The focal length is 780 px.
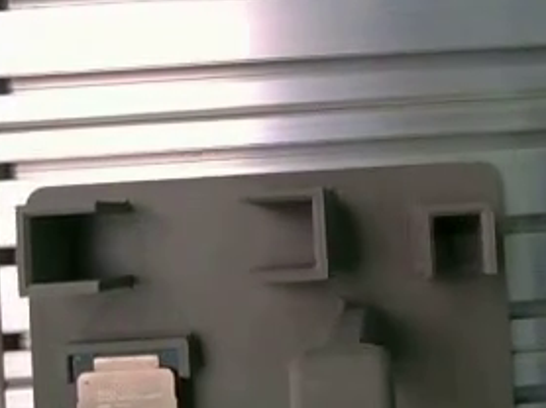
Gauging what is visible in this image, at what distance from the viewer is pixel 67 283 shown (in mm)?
338

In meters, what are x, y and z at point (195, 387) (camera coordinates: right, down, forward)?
(-0.034, 0.084, 0.367)

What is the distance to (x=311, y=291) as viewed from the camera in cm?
35.9

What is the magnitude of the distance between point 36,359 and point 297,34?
19.3 centimetres

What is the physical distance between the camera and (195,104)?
377 millimetres

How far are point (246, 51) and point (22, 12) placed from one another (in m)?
0.108

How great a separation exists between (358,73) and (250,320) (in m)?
0.125

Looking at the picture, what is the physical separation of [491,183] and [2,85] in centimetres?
23.6

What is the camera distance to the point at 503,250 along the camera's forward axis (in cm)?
35.0

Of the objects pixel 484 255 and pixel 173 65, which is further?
pixel 173 65

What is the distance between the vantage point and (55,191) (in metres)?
0.377

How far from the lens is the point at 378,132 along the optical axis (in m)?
0.363

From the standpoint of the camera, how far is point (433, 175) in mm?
352

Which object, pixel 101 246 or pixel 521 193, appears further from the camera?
pixel 101 246

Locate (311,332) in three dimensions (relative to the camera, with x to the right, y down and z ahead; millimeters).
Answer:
(18, 59, 359)

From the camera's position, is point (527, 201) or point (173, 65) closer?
point (527, 201)

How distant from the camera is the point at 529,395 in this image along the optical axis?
1.155 feet

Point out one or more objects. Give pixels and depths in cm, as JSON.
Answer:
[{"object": "grey holder", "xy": [370, 279], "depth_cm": 35.6}]
